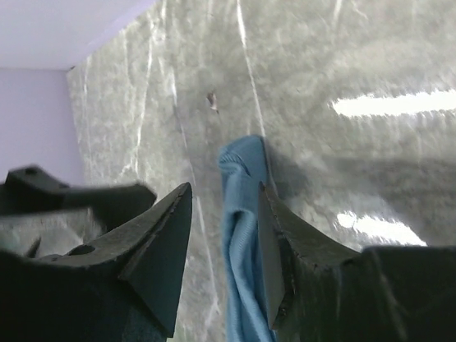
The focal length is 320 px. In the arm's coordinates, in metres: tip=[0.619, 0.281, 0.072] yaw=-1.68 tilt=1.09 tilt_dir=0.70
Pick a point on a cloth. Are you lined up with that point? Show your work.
Cloth: pixel (241, 161)
Spot straight below the gripper: (295, 174)
Gap right in the picture ≈ -0.023 m
Gap up in the picture ≈ 0.006 m
Picture right, in the arm's axes = (cos(yaw), sin(yaw)) = (cos(-1.68), sin(-1.68)) = (-0.109, -0.994)
Picture up, in the arm's axes = (-sin(yaw), cos(yaw)) = (0.994, -0.109)
Move = gap right * picture right + gap up * picture up = -0.023 * (-0.109, -0.994) + 0.006 * (0.994, -0.109) = (0.008, 0.022) m
New position = tip + move = (0.619, 0.281) + (0.008, 0.022) = (0.627, 0.303) m
Distance to move = sqrt(0.008^2 + 0.022^2) = 0.023 m
Lined up (within 0.02 m)? 0.023 >= 0.02, so no
